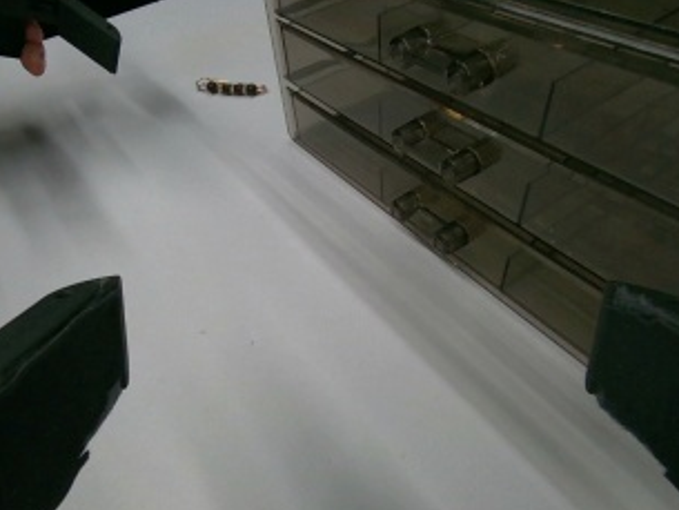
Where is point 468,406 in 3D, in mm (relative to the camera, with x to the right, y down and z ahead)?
(43, 51, 166)

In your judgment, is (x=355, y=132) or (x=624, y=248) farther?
(x=355, y=132)

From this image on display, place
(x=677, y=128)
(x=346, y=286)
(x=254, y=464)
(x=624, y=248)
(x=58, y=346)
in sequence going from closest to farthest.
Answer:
(x=58, y=346)
(x=677, y=128)
(x=624, y=248)
(x=254, y=464)
(x=346, y=286)

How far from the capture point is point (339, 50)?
0.668ft

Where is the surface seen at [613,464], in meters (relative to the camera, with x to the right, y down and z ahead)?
(0.082, 0.063, 0.150)

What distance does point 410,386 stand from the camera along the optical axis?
6.79 inches

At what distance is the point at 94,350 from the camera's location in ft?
0.239

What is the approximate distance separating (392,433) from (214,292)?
97 mm

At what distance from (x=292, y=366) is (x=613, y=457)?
0.107m

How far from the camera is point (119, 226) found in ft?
0.814

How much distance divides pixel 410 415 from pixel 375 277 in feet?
0.204

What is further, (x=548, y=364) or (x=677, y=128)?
(x=548, y=364)

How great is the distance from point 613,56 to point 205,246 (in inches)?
6.96

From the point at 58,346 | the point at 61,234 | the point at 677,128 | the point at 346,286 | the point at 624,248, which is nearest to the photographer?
the point at 58,346

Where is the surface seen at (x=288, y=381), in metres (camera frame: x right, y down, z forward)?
(-0.019, 0.047, 0.178)

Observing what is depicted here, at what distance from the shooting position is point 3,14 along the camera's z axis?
10.00 inches

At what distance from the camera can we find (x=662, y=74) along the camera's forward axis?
0.112 m

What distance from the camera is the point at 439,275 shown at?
205 mm

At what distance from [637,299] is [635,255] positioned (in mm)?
67

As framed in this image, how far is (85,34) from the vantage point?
0.865ft

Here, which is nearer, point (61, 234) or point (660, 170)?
point (660, 170)

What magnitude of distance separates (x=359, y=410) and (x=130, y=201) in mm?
176

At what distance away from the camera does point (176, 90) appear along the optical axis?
0.344 meters
